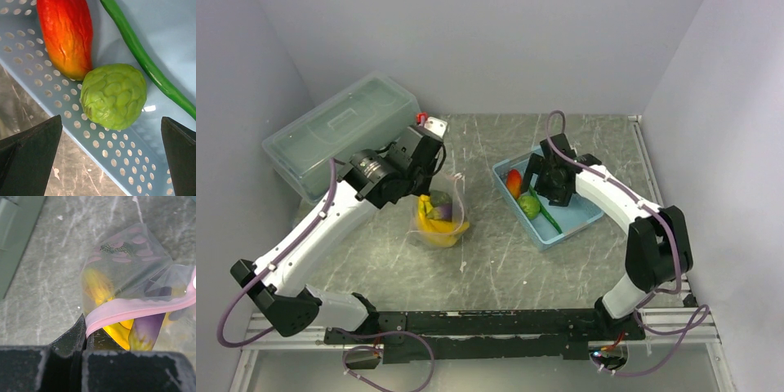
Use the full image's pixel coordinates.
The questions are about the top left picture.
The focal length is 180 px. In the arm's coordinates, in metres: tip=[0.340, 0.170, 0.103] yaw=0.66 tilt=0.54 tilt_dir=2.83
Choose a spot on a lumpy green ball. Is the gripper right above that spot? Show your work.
Lumpy green ball: pixel (113, 96)
Where the gripper would land: (119, 108)
Offset right in the picture ≈ -0.006 m
Offset up in the picture ≈ 0.010 m
Picture right, in the arm's axes = (cos(yaw), sin(yaw)) = (cos(0.66), sin(0.66)) = (0.790, 0.613)
Picture up, in the arm's axes = (-sin(yaw), cos(yaw)) = (-0.613, 0.790)
Move = offset right × picture right + offset up × picture up = -0.006 × (0.790, 0.613) + 0.010 × (-0.613, 0.790) = (-0.011, 0.004) m
Goal = tip + move = (0.340, 0.170) + (-0.011, 0.004) = (0.329, 0.174) m
Distance to move = √((-0.011)² + 0.004²) = 0.012 m
Lined up (within 0.02 m)? 0.012 < 0.02, so yes
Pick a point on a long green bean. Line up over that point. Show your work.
Long green bean: pixel (156, 77)
Where the gripper would land: (119, 108)
Offset right in the picture ≈ 0.025 m
Offset up in the picture ≈ 0.015 m
Picture right, in the arm's axes = (cos(yaw), sin(yaw)) = (cos(0.66), sin(0.66)) = (0.790, 0.613)
Picture up, in the arm's axes = (-sin(yaw), cos(yaw)) = (-0.613, 0.790)
Move = offset right × picture right + offset up × picture up = 0.025 × (0.790, 0.613) + 0.015 × (-0.613, 0.790) = (0.011, 0.027) m
Goal = tip + move = (0.340, 0.170) + (0.011, 0.027) = (0.351, 0.197) m
Distance to move = √(0.011² + 0.027²) = 0.029 m
Lined up already (within 0.02 m)? 0.029 ≥ 0.02, so no
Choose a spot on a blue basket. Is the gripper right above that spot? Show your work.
Blue basket: pixel (105, 151)
Where the gripper would land: (119, 108)
Offset right in the picture ≈ -0.017 m
Offset up in the picture ≈ -0.060 m
Picture right, in the arm's axes = (cos(yaw), sin(yaw)) = (cos(0.66), sin(0.66)) = (0.790, 0.613)
Picture up, in the arm's axes = (-sin(yaw), cos(yaw)) = (-0.613, 0.790)
Move = offset right × picture right + offset up × picture up = -0.017 × (0.790, 0.613) + (-0.060) × (-0.613, 0.790) = (0.023, -0.058) m
Goal = tip + move = (0.340, 0.170) + (0.023, -0.058) = (0.363, 0.112) m
Distance to move = √(0.023² + (-0.058)²) = 0.062 m
Lined up (within 0.02 m)? 0.062 ≥ 0.02, so no
